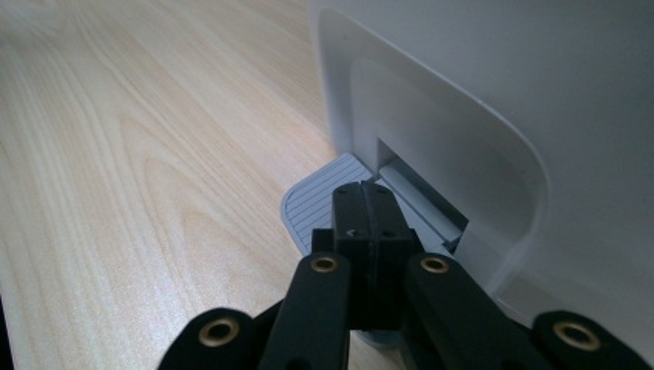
Need to know if the grey ribbed pedal at (316, 204) is further from the camera than the surface at (77, 65). True or false?
False.
Need to know if the surface at (290, 76) is further from the camera than the surface at (246, 133). True or false?
True.
Need to know if the surface at (488, 156) is further from the camera than the surface at (239, 244). True or false?
False.
Need to know if the surface at (414, 153) is further from the camera than the surface at (551, 355). True or false?
True.
Straight-line distance, the grey ribbed pedal at (316, 204) to the surface at (239, 244)?
The vector from the grey ribbed pedal at (316, 204) to the surface at (239, 244) has a length of 4.0 cm.
